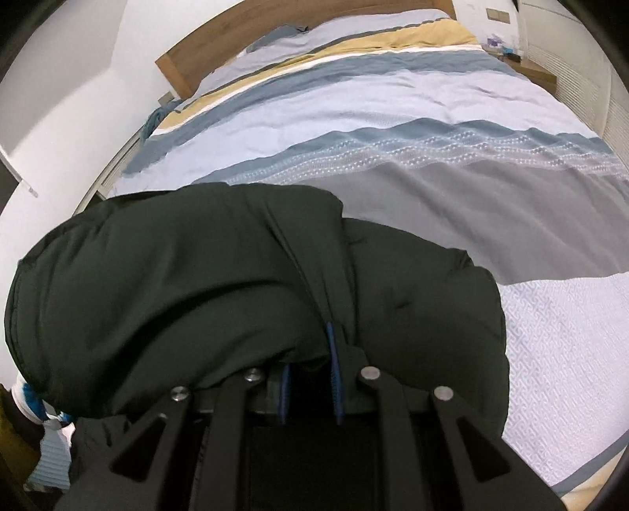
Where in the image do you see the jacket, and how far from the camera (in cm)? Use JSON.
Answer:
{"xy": [197, 295], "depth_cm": 9.1}

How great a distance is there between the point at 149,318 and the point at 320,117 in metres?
0.433

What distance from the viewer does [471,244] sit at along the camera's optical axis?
0.173 meters

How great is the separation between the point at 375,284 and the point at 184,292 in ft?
0.337

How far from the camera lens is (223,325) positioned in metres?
0.087

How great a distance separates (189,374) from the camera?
2.95 inches

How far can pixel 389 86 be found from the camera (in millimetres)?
385

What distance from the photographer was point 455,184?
0.680 ft

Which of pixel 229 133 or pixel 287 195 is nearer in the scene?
pixel 287 195

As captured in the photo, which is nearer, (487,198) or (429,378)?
(429,378)

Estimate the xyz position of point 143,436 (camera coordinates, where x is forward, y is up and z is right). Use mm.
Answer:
(42, -49, -47)

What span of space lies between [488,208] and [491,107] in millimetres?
262

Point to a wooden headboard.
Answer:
(189, 67)

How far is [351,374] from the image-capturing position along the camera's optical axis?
7.8 cm

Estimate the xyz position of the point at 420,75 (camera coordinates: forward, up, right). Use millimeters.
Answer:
(390, 440, 253)

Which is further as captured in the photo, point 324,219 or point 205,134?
point 205,134

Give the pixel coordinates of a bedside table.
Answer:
[539, 75]

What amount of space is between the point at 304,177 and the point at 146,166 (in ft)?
2.812

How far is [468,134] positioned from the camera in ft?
0.771

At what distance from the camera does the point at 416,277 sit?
0.138 meters
